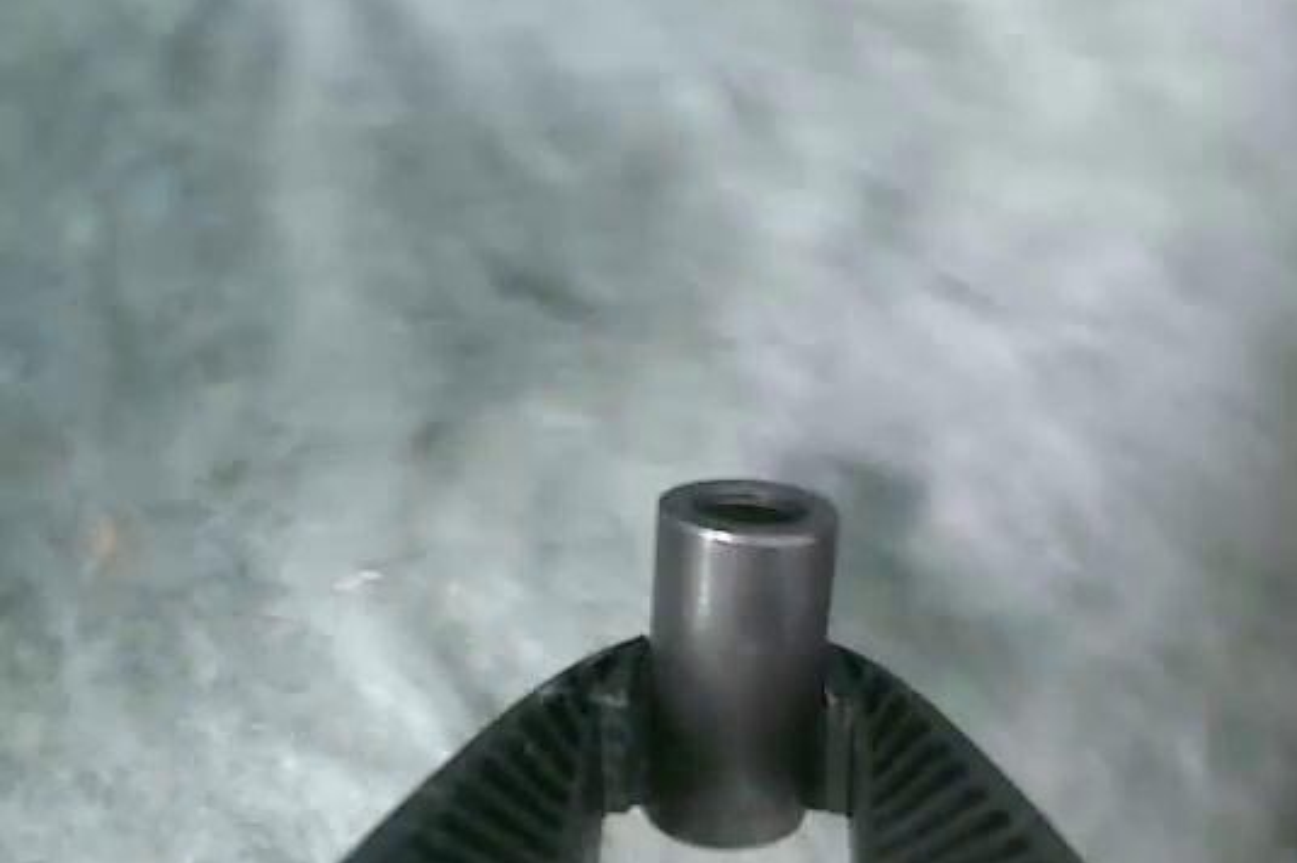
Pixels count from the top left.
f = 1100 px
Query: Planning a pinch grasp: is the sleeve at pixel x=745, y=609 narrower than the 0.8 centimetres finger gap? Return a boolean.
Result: false
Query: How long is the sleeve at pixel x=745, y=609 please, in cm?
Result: It's about 4.0 centimetres long.
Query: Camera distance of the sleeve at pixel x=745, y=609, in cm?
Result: Around 11.3 centimetres.
